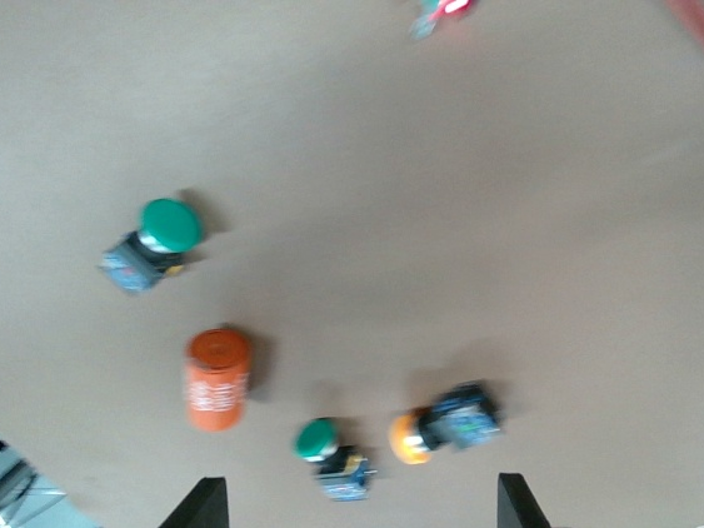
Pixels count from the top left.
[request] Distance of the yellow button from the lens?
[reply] 0.346 m
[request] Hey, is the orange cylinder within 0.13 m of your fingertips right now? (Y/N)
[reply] N
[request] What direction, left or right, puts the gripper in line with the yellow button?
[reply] right
